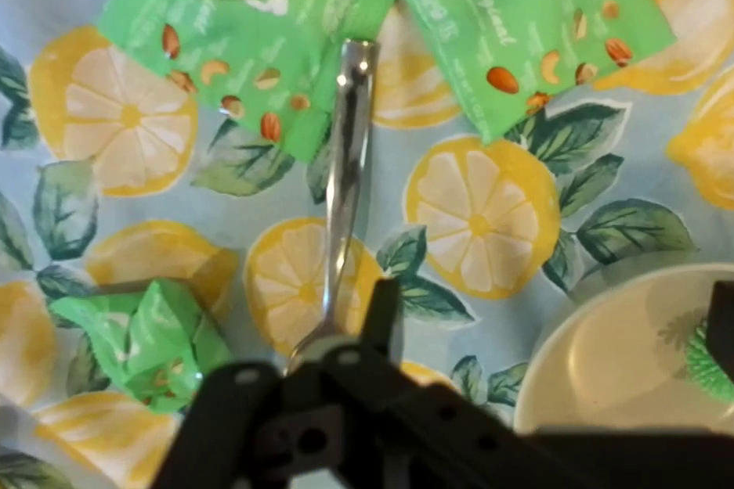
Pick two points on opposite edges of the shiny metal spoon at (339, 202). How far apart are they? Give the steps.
Real size ≈ 15.4 cm
Endpoints: (315, 341), (367, 41)
Size in the image = √((367 - 315)² + (341 - 41)²) = 304 px
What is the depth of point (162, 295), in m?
0.257
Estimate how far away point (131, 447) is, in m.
0.322
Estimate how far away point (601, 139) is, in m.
0.262
